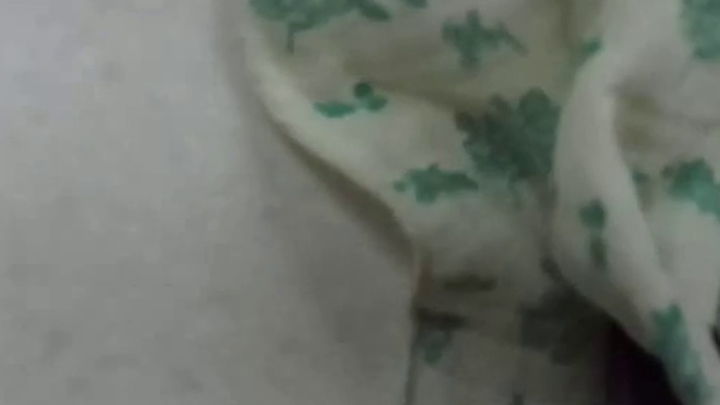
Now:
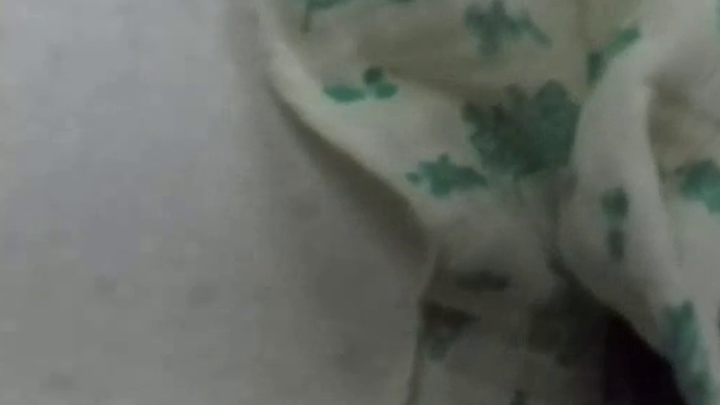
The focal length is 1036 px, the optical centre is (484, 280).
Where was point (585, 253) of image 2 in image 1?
moved
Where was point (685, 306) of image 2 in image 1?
moved
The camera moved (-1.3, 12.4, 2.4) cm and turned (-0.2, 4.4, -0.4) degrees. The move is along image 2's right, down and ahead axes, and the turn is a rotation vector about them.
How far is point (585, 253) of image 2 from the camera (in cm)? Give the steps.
In image 1: it moved, so can't triangulate
Depth: about 14.6 cm
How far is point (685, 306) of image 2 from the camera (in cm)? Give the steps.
In image 1: it moved, so can't triangulate
Depth: about 13.9 cm
